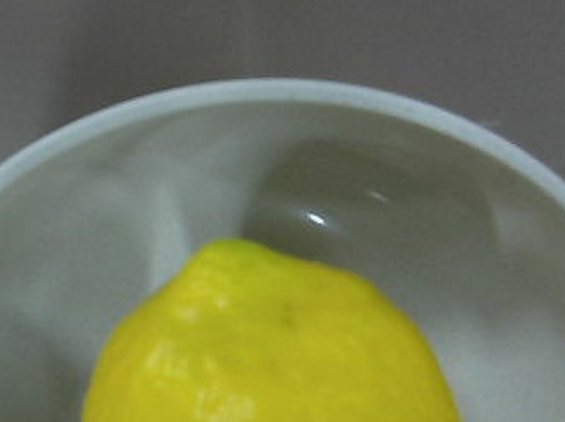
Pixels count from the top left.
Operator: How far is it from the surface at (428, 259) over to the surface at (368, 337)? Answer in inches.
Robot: Straight line: 3 inches.
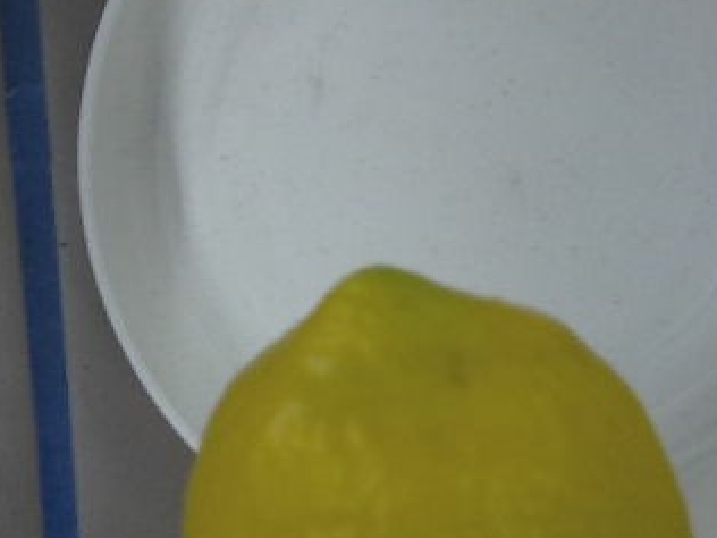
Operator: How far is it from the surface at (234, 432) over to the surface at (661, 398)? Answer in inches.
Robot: Straight line: 6 inches.
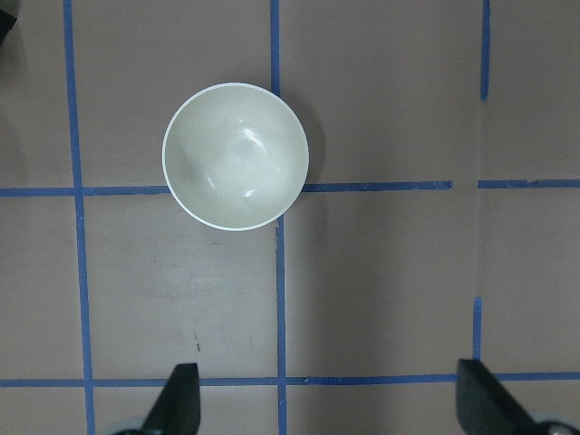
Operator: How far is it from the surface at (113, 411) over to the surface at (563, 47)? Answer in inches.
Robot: Straight line: 28 inches.
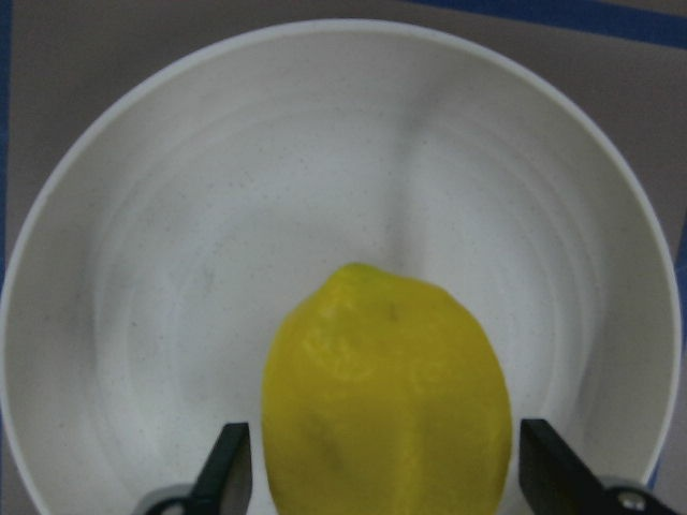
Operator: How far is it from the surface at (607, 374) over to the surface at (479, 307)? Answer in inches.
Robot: Straight line: 2 inches.
